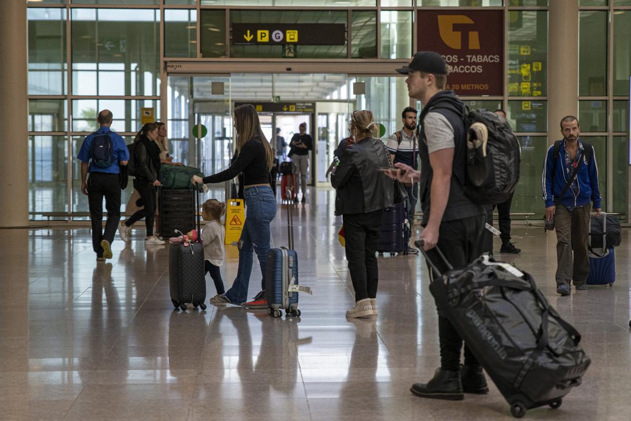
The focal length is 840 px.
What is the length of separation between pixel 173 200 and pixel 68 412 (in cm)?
903

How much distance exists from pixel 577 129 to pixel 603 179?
31.5ft

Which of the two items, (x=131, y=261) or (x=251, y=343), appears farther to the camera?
(x=131, y=261)

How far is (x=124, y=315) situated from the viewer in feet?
23.1

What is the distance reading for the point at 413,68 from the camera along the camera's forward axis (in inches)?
182

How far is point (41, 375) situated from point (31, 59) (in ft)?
42.6

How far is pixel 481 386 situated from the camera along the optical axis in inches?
183

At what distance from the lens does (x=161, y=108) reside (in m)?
16.7

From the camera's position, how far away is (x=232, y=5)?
16766mm

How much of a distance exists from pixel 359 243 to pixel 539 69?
11.4m

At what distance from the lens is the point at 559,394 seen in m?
4.13

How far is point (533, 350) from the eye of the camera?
13.2ft

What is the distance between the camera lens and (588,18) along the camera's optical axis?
55.8 ft

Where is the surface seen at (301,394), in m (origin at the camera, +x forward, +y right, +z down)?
(4.62, -0.08, 1.01)

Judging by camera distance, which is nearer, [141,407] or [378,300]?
[141,407]

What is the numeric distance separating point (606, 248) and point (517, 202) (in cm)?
877

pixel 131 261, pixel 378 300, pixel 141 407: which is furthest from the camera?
pixel 131 261

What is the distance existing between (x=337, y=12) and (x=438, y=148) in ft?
43.2

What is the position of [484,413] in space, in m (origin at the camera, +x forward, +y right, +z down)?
(4.26, 0.85, 1.03)

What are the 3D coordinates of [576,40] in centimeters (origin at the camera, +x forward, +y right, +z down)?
(1659, 512, -334)

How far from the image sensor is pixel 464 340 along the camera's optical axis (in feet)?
14.2

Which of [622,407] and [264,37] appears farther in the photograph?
[264,37]

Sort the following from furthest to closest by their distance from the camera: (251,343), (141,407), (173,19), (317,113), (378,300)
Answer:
(317,113), (173,19), (378,300), (251,343), (141,407)
